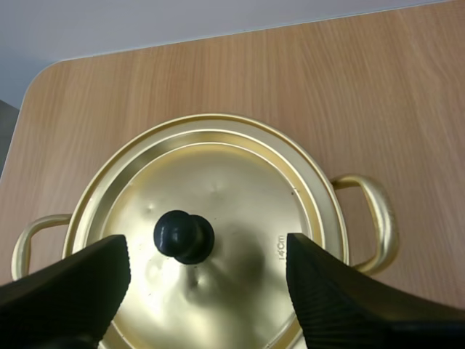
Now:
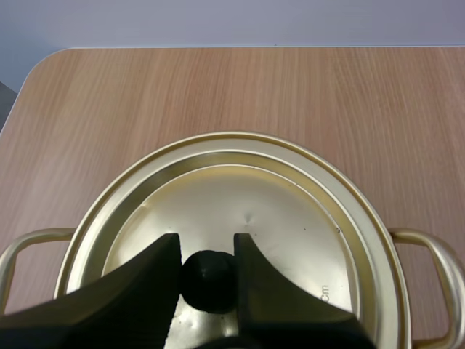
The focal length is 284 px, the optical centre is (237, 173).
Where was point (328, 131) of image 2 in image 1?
[298, 104]
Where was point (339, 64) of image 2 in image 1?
[304, 39]
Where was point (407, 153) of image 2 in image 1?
[373, 113]
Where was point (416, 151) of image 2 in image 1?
[381, 110]
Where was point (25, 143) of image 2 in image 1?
[32, 152]
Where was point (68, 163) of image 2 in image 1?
[71, 164]
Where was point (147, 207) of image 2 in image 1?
[135, 186]
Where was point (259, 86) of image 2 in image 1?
[232, 71]
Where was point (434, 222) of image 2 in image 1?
[401, 172]
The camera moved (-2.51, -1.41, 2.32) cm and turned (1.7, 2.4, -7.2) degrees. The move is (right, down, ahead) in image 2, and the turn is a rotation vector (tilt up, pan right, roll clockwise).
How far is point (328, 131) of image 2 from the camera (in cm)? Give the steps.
Same point in image 1: (298, 104)
Lens distortion: small
Without the rotation = (298, 104) rotated by (-1.7, -2.4, 7.2) degrees = (293, 121)
Parallax in x = 293 - 328 = -35 px
Pixels from centre = 293 - 237 = 56 px
Depth = (focal length * move right - pixels from centre * move ahead) / parallax = (284 * (-2.51) - 56 * 2.32) / (-35) = (-712.84 - 129.92) / (-35) = -842.76 / (-35) = 24.1 cm
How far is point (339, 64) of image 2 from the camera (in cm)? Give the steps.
Same point in image 1: (304, 39)
Lens distortion: small
Without the rotation = (304, 39) rotated by (-1.7, -2.4, 7.2) degrees = (306, 59)
Parallax in x = 306 - 339 = -33 px
Pixels from centre = 306 - 237 = 69 px
Depth = (focal length * move right - pixels from centre * move ahead) / parallax = (284 * (-2.51) - 69 * 2.32) / (-33) = (-712.84 - 160.08) / (-33) = -872.92 / (-33) = 26.5 cm
